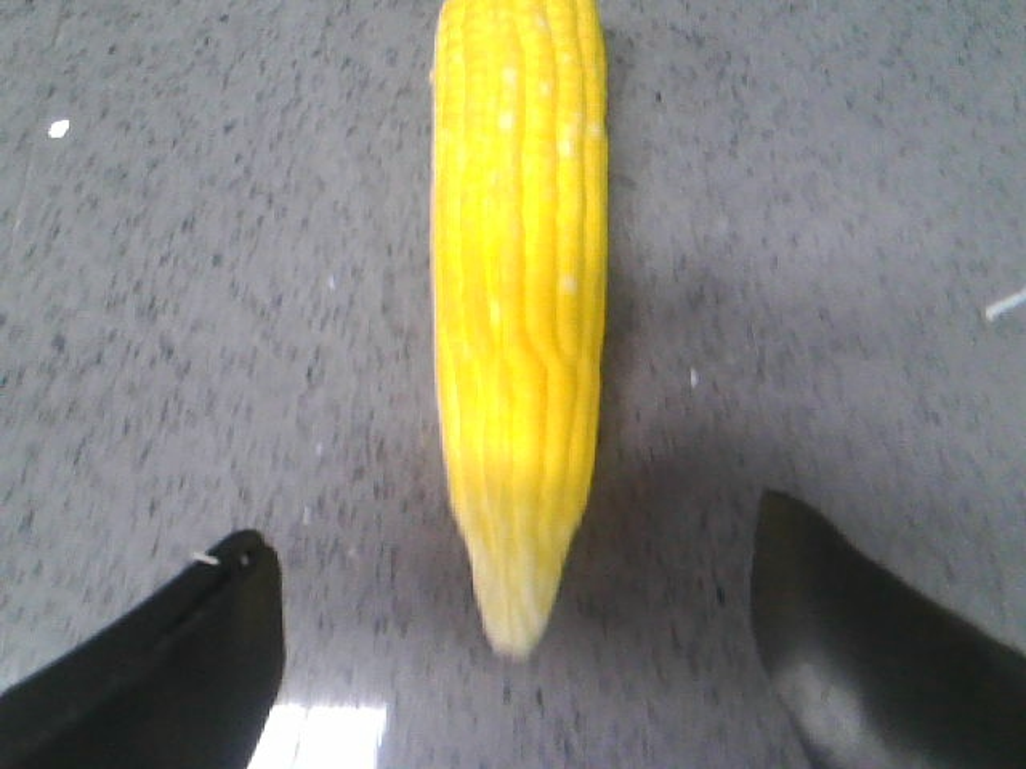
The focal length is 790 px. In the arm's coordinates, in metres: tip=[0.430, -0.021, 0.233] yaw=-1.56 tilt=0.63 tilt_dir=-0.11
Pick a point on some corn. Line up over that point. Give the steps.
Corn: pixel (518, 196)
Going straight down, the gripper lands at: (498, 583)
Gap right in the image ~ 0.006 m
Gap up in the image ~ 0.096 m
Image right, in the arm's axes = (cos(yaw), sin(yaw)) = (cos(-1.56), sin(-1.56)) = (0.011, -1.000)
Image up, in the arm's axes = (-sin(yaw), cos(yaw)) = (1.000, 0.011)
Move = gap right * image right + gap up * image up = 0.006 * (0.011, -1.000) + 0.096 * (1.000, 0.011) = (0.096, -0.005) m
New position = tip + move = (0.430, -0.021) + (0.096, -0.005) = (0.526, -0.026) m
Distance to move = sqrt(0.096**2 + (-0.005)**2) = 0.096 m
Lined up before the move (within 0.02 m)? 0.096 >= 0.02, so no
